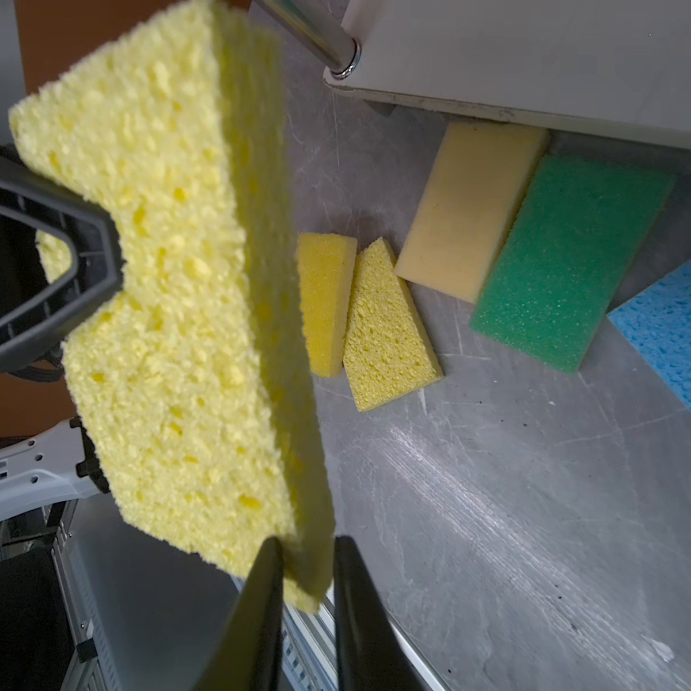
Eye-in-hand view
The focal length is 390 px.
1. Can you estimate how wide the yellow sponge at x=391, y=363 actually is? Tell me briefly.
I'd put it at 6.5 cm.
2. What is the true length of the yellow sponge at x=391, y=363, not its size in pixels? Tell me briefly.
around 10.5 cm
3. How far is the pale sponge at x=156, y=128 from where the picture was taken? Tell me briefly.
7.5 cm from the camera.
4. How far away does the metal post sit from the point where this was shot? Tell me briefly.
Maybe 27.4 cm.
